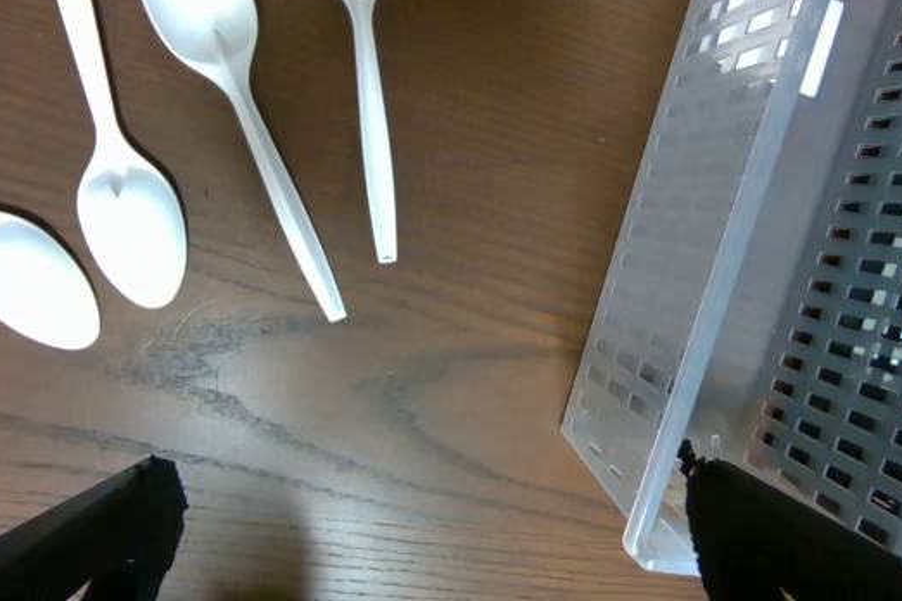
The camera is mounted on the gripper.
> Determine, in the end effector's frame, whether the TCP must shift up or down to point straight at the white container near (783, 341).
Down.
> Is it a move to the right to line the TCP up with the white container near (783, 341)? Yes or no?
Yes
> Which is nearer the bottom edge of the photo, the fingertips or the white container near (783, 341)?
The fingertips.
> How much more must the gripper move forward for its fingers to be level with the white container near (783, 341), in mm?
Approximately 178 millimeters.
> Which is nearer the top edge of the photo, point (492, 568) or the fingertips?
The fingertips.
